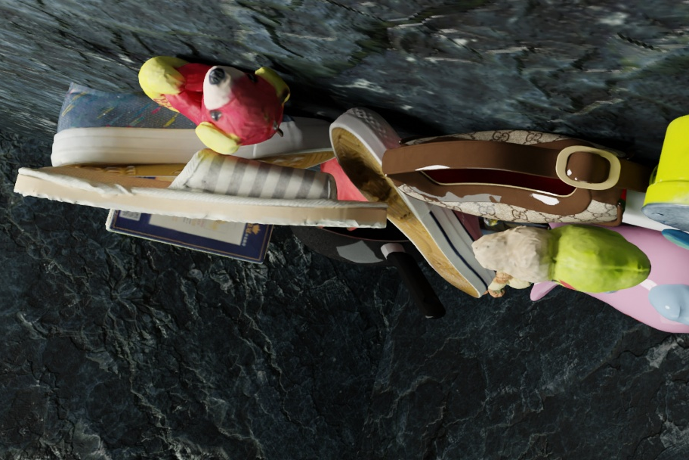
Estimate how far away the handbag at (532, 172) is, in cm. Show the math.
Opposite edges: (381, 165), (648, 184)
True size across the view ≈ 17.1 cm
Size in pixels = √((648 − 381)² + (184 − 165)²) = 268 px
Focal length ≈ 690 px
Depth = focal length × true size / size in pixels = 690 × 17.1 / 268 = 44.0 cm
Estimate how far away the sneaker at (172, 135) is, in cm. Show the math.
Opposite edges: (57, 124), (329, 126)
True size across the view ≈ 23.7 cm
Size in pixels = √((329 − 57)² + (126 − 124)²) = 272 px
Depth = focal length × true size / size in pixels = 690 × 23.7 / 272 = 60.1 cm
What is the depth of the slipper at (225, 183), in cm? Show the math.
Opposite edges: (17, 171), (385, 207)
True size across the view ≈ 28.2 cm
Size in pixels = √((385 − 17)² + (207 − 171)²) = 370 px
Depth = focal length × true size / size in pixels = 690 × 28.2 / 370 = 52.6 cm
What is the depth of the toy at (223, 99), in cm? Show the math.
Opposite edges: (138, 78), (289, 96)
True size across the view ≈ 11.2 cm
Size in pixels = √((289 − 138)² + (96 − 78)²) = 152 px
Depth = focal length × true size / size in pixels = 690 × 11.2 / 152 = 50.8 cm
